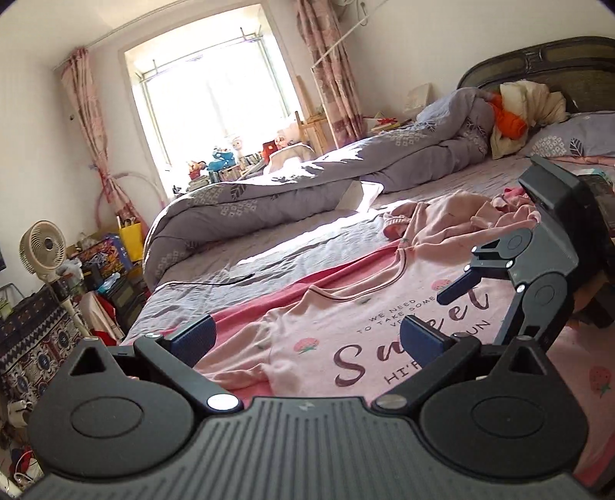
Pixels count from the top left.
| farther from camera (the spot at pixel 185,244 vs the spot at pixel 116,111) | The spot at pixel 116,111. |
| measured distance the spot at pixel 349,121 to the spot at pixel 416,388 | 246.2cm. |
| farther from camera (the spot at pixel 369,235 vs the spot at pixel 290,24) | The spot at pixel 290,24. |
| range to the spot at pixel 416,388 | 6.4cm. |
| the spot at pixel 185,244 / the spot at pixel 290,24 distance | 240.2cm. |
| depth order the spot at pixel 349,121 vs the spot at pixel 477,302 - farther | The spot at pixel 349,121. |
